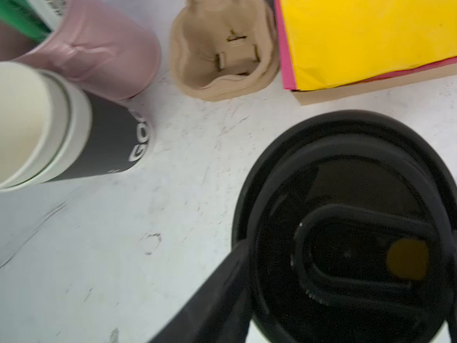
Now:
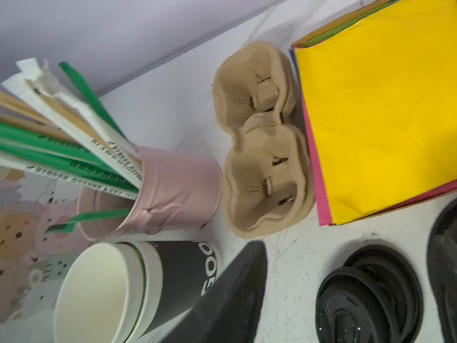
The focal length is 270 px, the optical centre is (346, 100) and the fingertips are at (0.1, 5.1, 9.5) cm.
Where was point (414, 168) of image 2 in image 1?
[378, 53]
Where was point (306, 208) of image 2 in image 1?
[268, 76]
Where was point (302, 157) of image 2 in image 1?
[269, 28]
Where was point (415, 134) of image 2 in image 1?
[382, 25]
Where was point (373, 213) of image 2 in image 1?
[336, 86]
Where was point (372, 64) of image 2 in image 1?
out of view
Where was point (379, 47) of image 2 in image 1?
out of view
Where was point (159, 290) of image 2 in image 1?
[85, 134]
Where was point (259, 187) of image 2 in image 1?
[211, 58]
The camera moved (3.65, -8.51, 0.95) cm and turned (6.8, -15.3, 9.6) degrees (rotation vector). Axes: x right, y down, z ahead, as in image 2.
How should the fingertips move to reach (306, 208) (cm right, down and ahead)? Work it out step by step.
Same point in image 1: (268, 76)
Lens distortion: small, but non-square pixels can throw off triangulation
Depth by eye ~ 27.8 cm
Right of the camera ~ -4.1 cm
Down from the camera ~ 10.5 cm
From the fingertips = (right, down, depth) - fingertips = (-4.1, 10.5, 27.8) - (0.1, 5.1, 9.5) = (-4.2, 5.4, 18.3) cm
Between the fingers? no
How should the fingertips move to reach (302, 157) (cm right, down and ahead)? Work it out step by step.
Same point in image 1: (269, 28)
Lens distortion: small, but non-square pixels can throw off triangulation
Depth by eye ~ 29.2 cm
Right of the camera ~ -4.7 cm
Down from the camera ~ 5.8 cm
From the fingertips = (right, down, depth) - fingertips = (-4.7, 5.8, 29.2) - (0.1, 5.1, 9.5) = (-4.8, 0.7, 19.7) cm
Between the fingers? no
